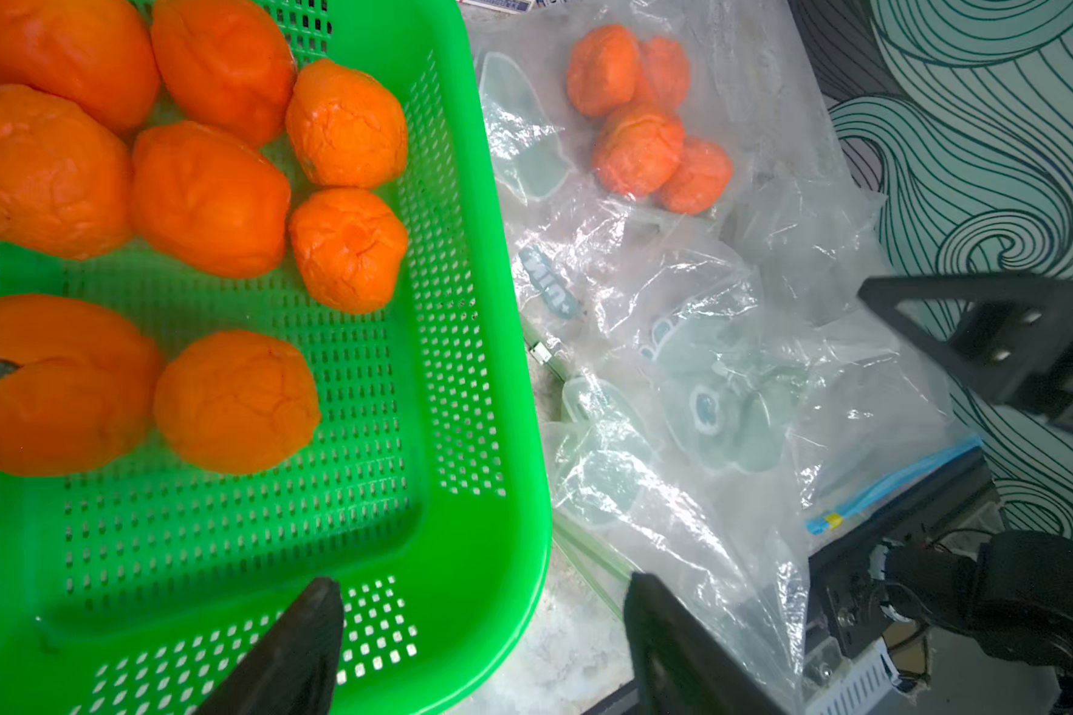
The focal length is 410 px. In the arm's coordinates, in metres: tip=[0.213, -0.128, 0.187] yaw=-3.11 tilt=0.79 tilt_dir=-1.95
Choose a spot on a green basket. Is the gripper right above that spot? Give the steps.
Green basket: pixel (95, 591)
Going straight down, the gripper lands at: (381, 509)
Offset right in the image ≈ -0.132 m
Offset up in the image ≈ -0.030 m
Image right, in the arm's axes = (cos(yaw), sin(yaw)) = (cos(-3.11), sin(-3.11)) = (-1.000, -0.032)
Image up, in the arm's axes = (-sin(yaw), cos(yaw)) = (0.032, -1.000)
Move = offset right × image right + offset up × image up = -0.132 × (-1.000, -0.032) + (-0.030) × (0.032, -1.000) = (0.131, 0.034) m
Goal = tip + move = (0.213, -0.128) + (0.131, 0.034) = (0.344, -0.094) m
Length of the move = √(0.131² + 0.034²) = 0.135 m
Lined up (within 0.02 m)? 0.135 ≥ 0.02, so no
